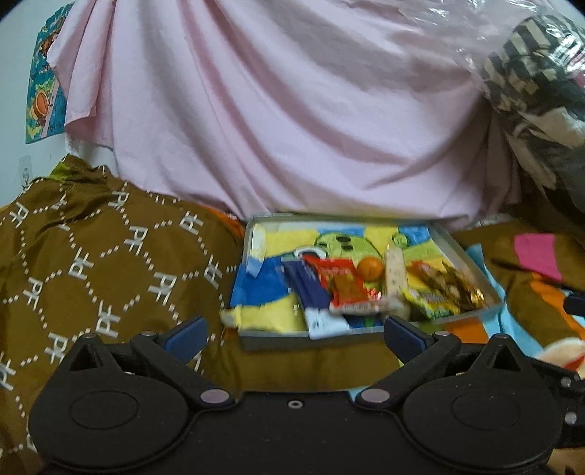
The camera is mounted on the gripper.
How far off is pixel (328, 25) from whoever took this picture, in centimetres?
About 34.9 centimetres.
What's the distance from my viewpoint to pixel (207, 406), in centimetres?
About 5.5 centimetres.
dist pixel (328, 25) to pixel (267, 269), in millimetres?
About 430 millimetres.
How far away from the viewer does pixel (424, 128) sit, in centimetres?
About 43.9 centimetres.
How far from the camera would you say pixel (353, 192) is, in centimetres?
About 44.3 centimetres.
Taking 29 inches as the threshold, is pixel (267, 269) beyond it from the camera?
No.
